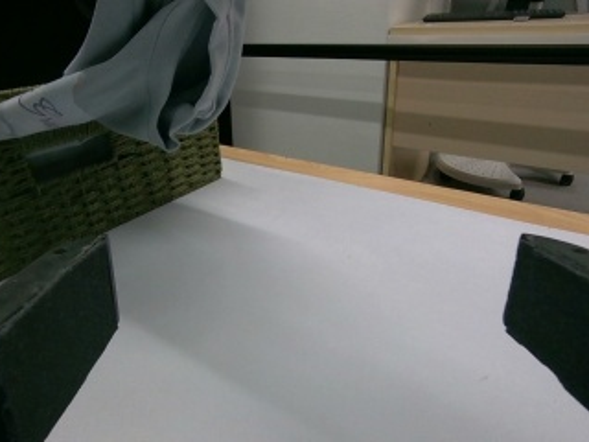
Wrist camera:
Q: Please tell me the depth of the spot at pixel (x=404, y=113) as seen from the camera.
[1] 145.0cm
[2] 211.7cm
[3] 309.1cm
A: [1] 145.0cm
Q: Compute the norm of the vector from the spot at pixel (x=311, y=348) to the spot at pixel (x=313, y=135).
[1] 72.1cm
[2] 144.2cm
A: [2] 144.2cm
Q: What's the range from the camera to the spot at pixel (x=311, y=348)?
[1] 6.4cm
[2] 26.1cm
[3] 13.0cm
[4] 3.2cm
A: [2] 26.1cm
Q: Tell me how far it is between the spot at pixel (x=50, y=378) and the spot at pixel (x=475, y=102).
[1] 144.9cm
[2] 269.3cm
[3] 78.0cm
A: [1] 144.9cm
